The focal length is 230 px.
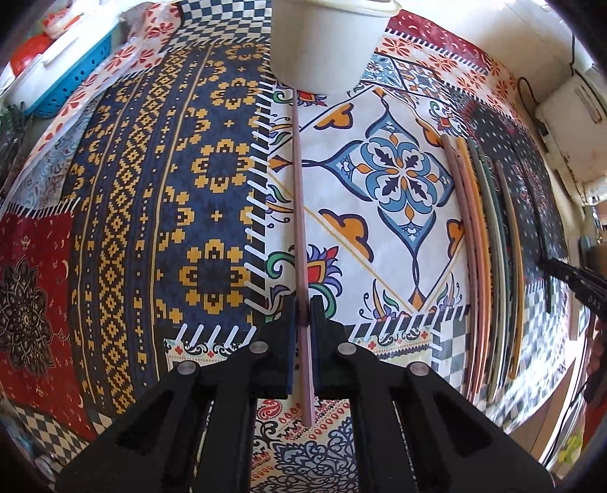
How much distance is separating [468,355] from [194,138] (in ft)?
0.88

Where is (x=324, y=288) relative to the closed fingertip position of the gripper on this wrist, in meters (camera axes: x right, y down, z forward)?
(0.012, -0.009, 0.003)

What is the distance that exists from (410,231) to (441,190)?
0.05 meters

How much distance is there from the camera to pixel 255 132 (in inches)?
5.94

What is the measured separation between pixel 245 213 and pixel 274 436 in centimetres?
14.3

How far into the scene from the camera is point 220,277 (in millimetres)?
127

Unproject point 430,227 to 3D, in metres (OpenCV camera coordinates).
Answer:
(0.092, -0.012, 0.152)

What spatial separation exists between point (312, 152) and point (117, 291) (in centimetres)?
16.4

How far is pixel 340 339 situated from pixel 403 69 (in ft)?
0.94

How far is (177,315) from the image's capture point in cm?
11.9

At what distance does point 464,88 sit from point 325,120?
9.93 inches

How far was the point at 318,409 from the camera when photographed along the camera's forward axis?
0.381 feet

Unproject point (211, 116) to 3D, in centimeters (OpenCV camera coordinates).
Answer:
(-7.2, -9.9, 15.1)

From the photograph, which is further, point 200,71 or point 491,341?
point 200,71

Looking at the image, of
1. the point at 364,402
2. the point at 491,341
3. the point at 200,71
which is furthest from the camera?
the point at 200,71

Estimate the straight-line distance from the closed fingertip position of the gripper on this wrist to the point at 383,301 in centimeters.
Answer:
5.0

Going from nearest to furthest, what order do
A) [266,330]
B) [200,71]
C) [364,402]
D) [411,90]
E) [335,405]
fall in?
[364,402] → [266,330] → [335,405] → [200,71] → [411,90]

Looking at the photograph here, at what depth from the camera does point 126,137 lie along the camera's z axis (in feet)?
0.46

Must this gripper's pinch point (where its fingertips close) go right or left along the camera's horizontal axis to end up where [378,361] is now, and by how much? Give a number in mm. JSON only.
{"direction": "right", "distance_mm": 26}

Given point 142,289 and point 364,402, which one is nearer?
point 364,402

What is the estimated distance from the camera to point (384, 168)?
0.517 feet

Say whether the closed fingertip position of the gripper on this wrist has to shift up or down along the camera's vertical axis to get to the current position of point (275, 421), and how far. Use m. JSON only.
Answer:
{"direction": "down", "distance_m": 0.073}

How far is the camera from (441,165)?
0.17 metres

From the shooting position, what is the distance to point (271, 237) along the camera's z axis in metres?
0.14

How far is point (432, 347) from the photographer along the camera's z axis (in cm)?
13.3

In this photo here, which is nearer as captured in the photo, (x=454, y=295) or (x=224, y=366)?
(x=224, y=366)

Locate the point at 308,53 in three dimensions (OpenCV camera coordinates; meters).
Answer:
(0.003, -0.145, 0.133)
